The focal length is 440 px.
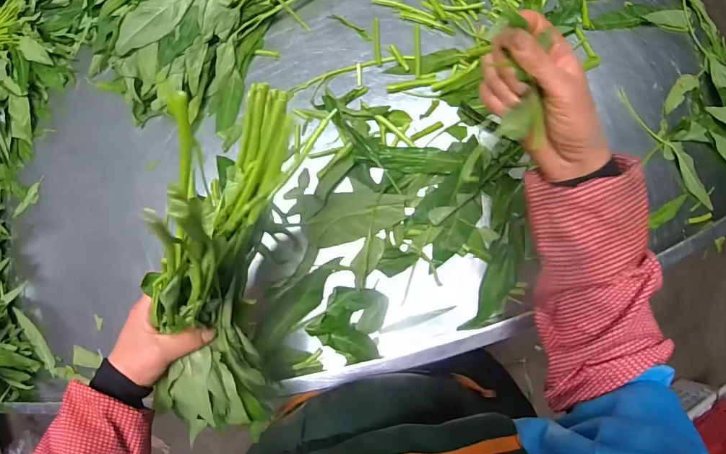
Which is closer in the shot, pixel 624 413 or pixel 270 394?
pixel 624 413

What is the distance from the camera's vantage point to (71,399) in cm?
31.3

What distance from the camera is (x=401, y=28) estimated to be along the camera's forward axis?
55.3cm

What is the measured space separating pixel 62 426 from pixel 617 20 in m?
0.826

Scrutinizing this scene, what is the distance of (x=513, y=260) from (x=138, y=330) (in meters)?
0.416

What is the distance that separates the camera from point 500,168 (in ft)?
1.696

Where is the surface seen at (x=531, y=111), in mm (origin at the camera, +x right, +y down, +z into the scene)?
(124, -78, 295)

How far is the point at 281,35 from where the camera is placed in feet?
1.870

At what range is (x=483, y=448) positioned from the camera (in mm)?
260

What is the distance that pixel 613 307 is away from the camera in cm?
31.4

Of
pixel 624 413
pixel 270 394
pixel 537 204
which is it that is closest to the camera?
pixel 624 413

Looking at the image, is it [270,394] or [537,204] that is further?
[270,394]

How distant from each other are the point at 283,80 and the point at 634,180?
0.447 metres

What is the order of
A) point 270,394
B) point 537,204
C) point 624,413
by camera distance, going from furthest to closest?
point 270,394, point 537,204, point 624,413

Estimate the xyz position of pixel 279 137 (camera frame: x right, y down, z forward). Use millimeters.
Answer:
(-63, -68, 330)

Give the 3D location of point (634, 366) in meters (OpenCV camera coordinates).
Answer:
(0.220, 0.114, 0.292)

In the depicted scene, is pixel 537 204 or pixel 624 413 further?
pixel 537 204

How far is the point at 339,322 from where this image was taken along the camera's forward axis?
0.525 m

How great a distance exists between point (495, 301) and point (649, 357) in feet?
0.776

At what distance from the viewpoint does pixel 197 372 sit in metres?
0.377

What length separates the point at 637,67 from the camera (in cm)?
51.1

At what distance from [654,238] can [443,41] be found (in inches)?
15.38

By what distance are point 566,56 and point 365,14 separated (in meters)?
0.354
